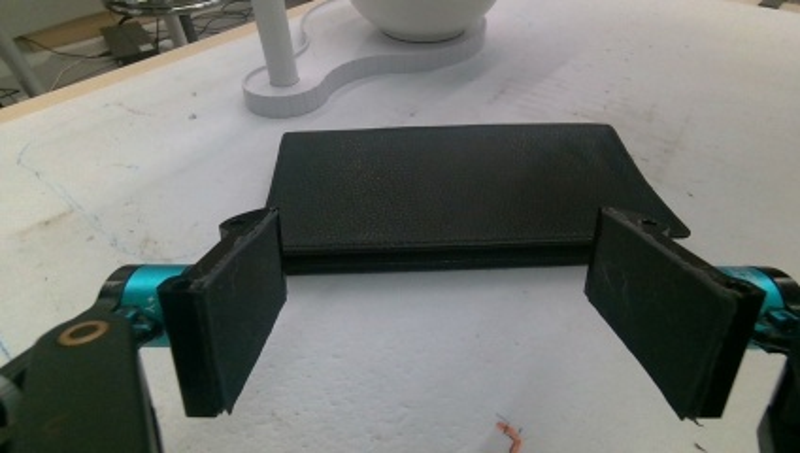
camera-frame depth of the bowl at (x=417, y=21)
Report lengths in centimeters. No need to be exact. It's roughly 31 centimeters from the lens.
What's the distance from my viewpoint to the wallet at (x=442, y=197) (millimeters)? I'd say 196 millimeters.
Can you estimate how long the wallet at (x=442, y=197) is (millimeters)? About 188 millimeters.
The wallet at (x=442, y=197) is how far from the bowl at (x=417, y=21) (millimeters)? 182 millimeters
